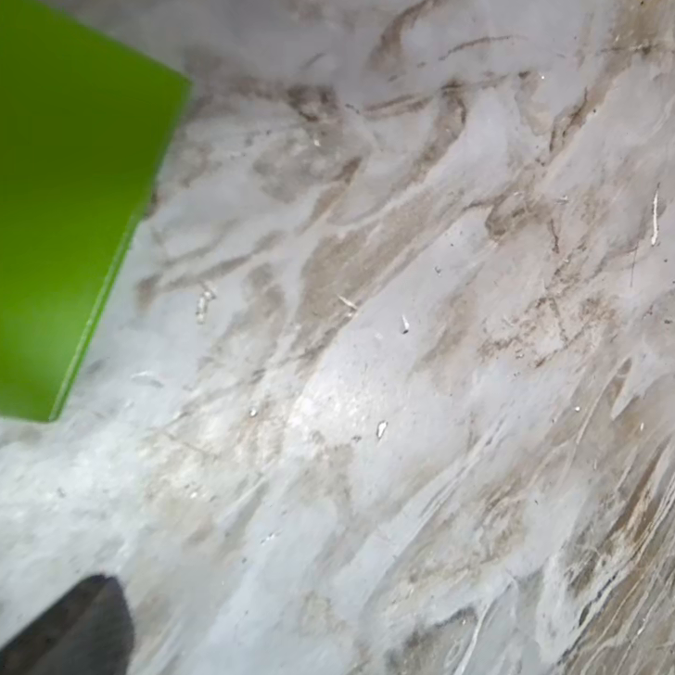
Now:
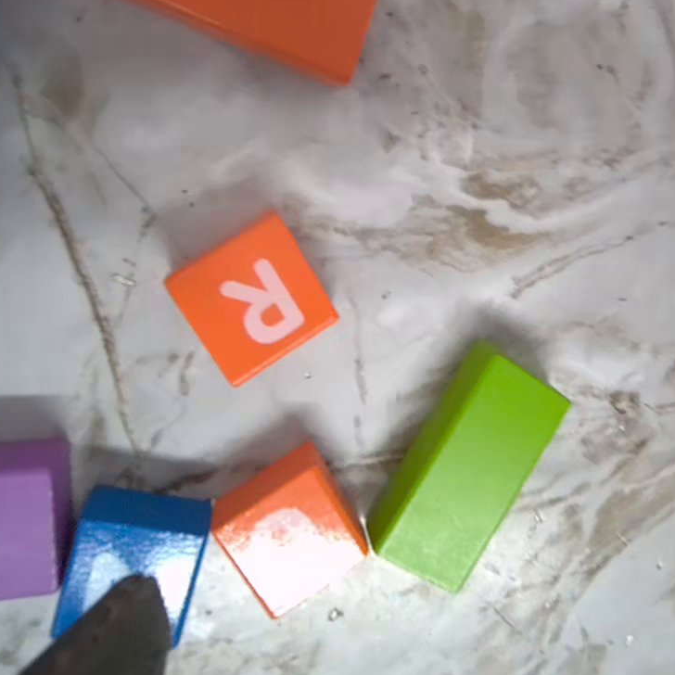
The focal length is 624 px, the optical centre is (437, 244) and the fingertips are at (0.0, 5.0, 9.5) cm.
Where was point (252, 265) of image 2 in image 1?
out of view
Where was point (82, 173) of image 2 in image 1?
out of view
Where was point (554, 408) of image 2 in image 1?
[157, 96]
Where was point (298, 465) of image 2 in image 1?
out of view
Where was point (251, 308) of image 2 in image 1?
out of view
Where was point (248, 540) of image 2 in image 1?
out of view
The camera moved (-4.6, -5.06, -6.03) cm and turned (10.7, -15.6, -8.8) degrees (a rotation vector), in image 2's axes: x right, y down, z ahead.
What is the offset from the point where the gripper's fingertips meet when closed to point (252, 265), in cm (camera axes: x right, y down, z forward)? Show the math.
In image 1: out of view, so can't triangulate
Depth ≈ 14.5 cm
Right of the camera = (x − centre x) × depth ÷ focal length = (252 − 437) × 14.5 ÷ 624 = -4.3 cm
Down from the camera = (y − centre y) × depth ÷ focal length = (265 − 244) × 14.5 ÷ 624 = 0.5 cm
Offset = (right, down, depth) − fingertips = (-4.3, 0.5, 14.5) − (0.0, 5.0, 9.5) = (-4.3, -4.5, 5.0) cm
Between the fingers? no
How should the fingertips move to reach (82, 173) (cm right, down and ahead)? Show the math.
In image 1: out of view, so can't triangulate
Depth ≈ 14.6 cm
Right of the camera = (x − centre x) × depth ÷ focal length = (82 − 437) × 14.6 ÷ 624 = -8.3 cm
Down from the camera = (y − centre y) × depth ÷ focal length = (173 − 244) × 14.6 ÷ 624 = -1.7 cm
Offset = (right, down, depth) − fingertips = (-8.3, -1.7, 14.6) − (0.0, 5.0, 9.5) = (-8.3, -6.7, 5.1) cm
Between the fingers? no
